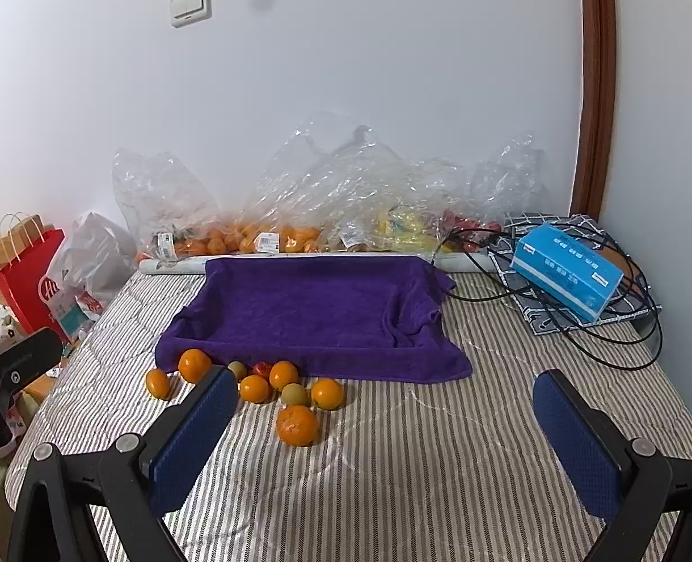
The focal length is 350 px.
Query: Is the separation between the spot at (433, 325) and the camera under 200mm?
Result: nope
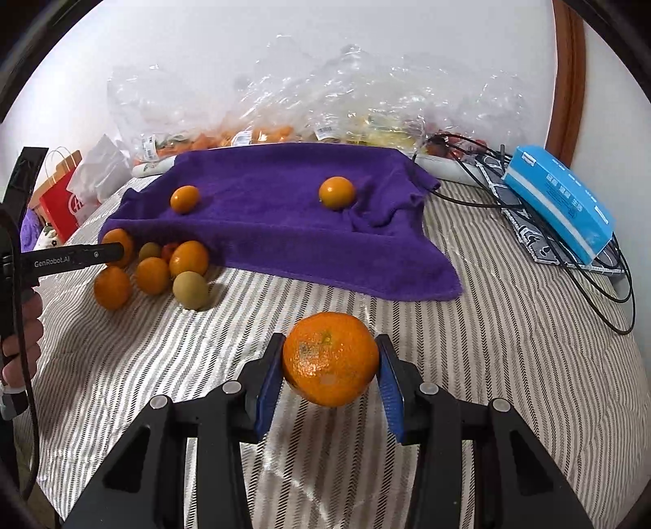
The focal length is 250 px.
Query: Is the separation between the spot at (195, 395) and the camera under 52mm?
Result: nope
